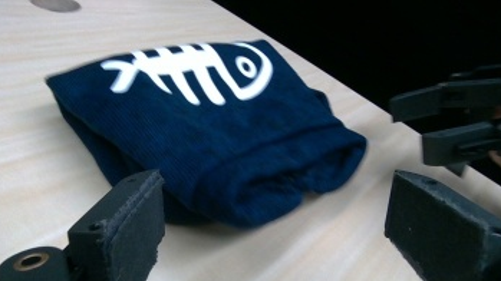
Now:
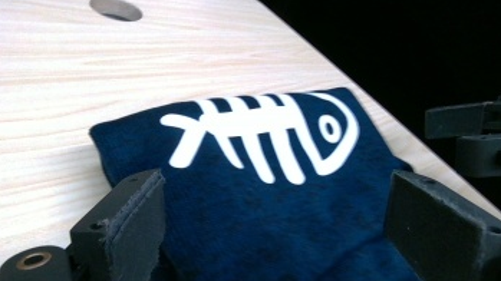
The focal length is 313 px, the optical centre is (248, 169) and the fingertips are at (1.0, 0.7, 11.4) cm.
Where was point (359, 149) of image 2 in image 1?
[274, 81]
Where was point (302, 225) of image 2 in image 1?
[223, 128]
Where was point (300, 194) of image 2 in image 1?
[223, 111]
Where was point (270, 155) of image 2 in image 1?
[195, 86]
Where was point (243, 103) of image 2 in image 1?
[169, 51]
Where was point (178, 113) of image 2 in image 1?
[115, 59]
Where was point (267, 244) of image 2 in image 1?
[191, 133]
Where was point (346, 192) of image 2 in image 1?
[262, 109]
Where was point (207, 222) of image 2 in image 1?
[143, 120]
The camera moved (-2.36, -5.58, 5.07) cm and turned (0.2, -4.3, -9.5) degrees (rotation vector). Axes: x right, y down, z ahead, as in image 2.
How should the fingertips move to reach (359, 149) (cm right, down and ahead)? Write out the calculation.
In image 1: (274, 81)
Lens distortion: small
Without the rotation = (274, 81) rotated by (-0.2, 4.3, 9.5) degrees = (312, 89)
Shift in y = 89 - 149 = -60 px
Pixels from centre = 89 - 169 = -80 px
Depth = (focal length * move down - pixels from centre * move ahead) / shift = (313 * (-5.58) - (-80) * 5.07) / (-60) = (-1746.54 - (-405.6)) / (-60) = -1340.94 / (-60) = 22.3 cm
Right of the camera = (x - centre x) * depth / focal length = (359 - 248) * 22.3 / 313 = 7.9 cm
Down from the camera = (y - centre y) * depth / focal length = (149 - 169) * 22.3 / 313 = -1.4 cm
Offset = (right, down, depth) - fingertips = (7.9, -1.4, 22.3) - (1.0, 0.7, 11.4) = (6.9, -2.1, 10.9) cm
Between the fingers? no
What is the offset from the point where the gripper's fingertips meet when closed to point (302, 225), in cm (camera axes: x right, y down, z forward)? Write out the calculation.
In image 1: (223, 128)
Lens distortion: small
Without the rotation = (223, 128) rotated by (-0.2, 4.3, 9.5) degrees = (253, 128)
Shift in y = 128 - 225 = -97 px
Pixels from centre = 128 - 169 = -41 px
Depth = (focal length * move down - pixels from centre * move ahead) / shift = (313 * (-5.58) - (-41) * 5.07) / (-97) = (-1746.54 - (-207.87)) / (-97) = -1538.67 / (-97) = 15.9 cm
Right of the camera = (x - centre x) * depth / focal length = (302 - 248) * 15.9 / 313 = 2.7 cm
Down from the camera = (y - centre y) * depth / focal length = (225 - 169) * 15.9 / 313 = 2.8 cm
Offset = (right, down, depth) - fingertips = (2.7, 2.8, 15.9) - (1.0, 0.7, 11.4) = (1.7, 2.1, 4.5) cm
Between the fingers? no
